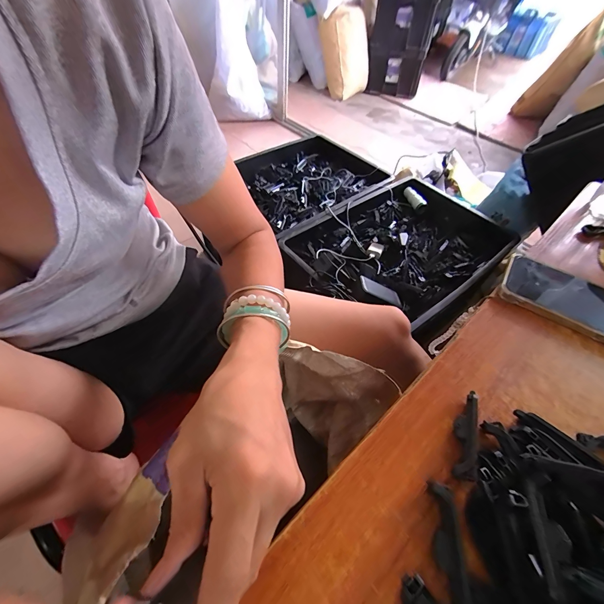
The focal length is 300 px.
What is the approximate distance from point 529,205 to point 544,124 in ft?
5.33

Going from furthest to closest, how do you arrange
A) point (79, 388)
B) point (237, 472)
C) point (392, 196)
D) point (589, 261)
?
point (392, 196)
point (589, 261)
point (79, 388)
point (237, 472)

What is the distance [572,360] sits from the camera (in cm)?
31.1

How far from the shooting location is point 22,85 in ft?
0.46

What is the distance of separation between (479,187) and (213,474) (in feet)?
4.77

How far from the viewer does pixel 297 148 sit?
4.055 feet

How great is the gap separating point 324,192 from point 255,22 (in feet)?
5.59

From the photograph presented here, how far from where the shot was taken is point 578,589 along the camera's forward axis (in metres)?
0.17

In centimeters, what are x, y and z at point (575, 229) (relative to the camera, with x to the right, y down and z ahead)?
(40.5, -10.8, 44.9)

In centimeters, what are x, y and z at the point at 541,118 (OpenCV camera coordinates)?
(162.1, -124.3, 205.1)

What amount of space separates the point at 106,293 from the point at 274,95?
7.377ft

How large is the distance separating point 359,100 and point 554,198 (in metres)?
2.08

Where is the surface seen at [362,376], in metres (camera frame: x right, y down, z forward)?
(0.066, 0.081, 0.327)

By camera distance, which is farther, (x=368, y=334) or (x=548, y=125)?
(x=548, y=125)

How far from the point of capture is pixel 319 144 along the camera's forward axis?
3.944 ft

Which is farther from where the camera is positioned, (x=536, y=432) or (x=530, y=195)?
(x=530, y=195)

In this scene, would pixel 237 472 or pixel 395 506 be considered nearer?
pixel 237 472

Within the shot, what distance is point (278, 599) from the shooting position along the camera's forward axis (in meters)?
0.19

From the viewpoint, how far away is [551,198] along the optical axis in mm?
786

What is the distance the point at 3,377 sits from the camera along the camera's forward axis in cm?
17.7

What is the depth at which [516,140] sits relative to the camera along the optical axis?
216.8 cm

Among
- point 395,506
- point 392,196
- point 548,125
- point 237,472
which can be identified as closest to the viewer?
point 237,472

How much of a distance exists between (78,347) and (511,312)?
457 millimetres
